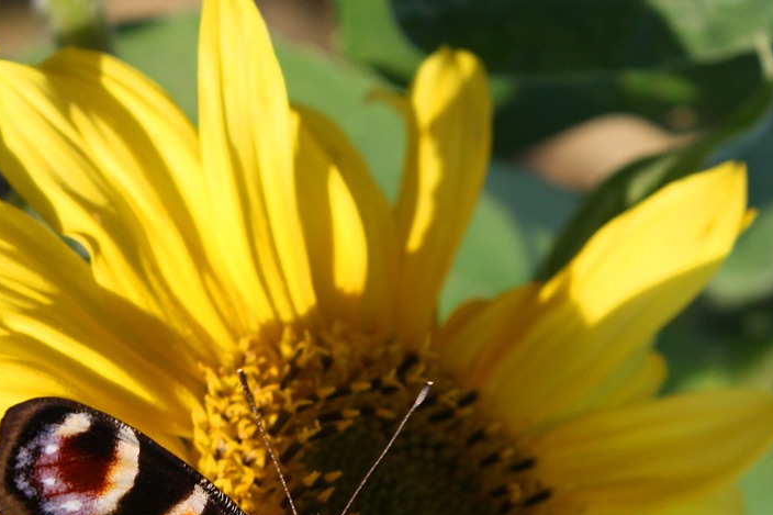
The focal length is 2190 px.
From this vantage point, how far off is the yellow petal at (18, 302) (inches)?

around 6.5in

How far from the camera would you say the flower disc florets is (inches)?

around 7.4in

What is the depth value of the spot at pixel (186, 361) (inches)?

around 7.1in

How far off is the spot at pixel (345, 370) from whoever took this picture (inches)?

around 7.3in

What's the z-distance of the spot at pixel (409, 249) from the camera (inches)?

around 7.3in

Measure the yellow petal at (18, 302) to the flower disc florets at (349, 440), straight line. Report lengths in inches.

around 1.4in

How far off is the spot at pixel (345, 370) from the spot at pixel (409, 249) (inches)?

around 0.5in

